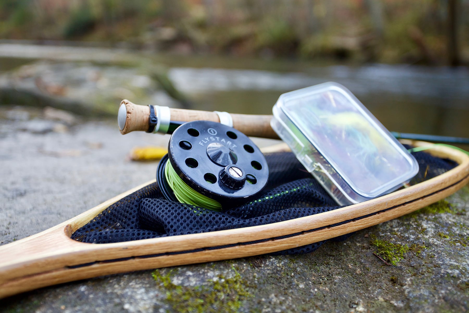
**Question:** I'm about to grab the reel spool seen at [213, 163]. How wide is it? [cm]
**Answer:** 8.3cm wide.

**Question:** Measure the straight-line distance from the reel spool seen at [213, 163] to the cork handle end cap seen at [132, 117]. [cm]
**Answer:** approx 7.5cm

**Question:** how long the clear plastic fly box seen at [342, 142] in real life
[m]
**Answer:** I'd put the clear plastic fly box seen at [342, 142] at 0.131m.

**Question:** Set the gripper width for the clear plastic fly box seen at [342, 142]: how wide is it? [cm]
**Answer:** Roughly 7.5cm.

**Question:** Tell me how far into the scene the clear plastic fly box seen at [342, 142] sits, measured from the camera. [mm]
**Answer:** Around 389mm.

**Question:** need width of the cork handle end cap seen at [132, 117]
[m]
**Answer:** I'd say 0.025m.

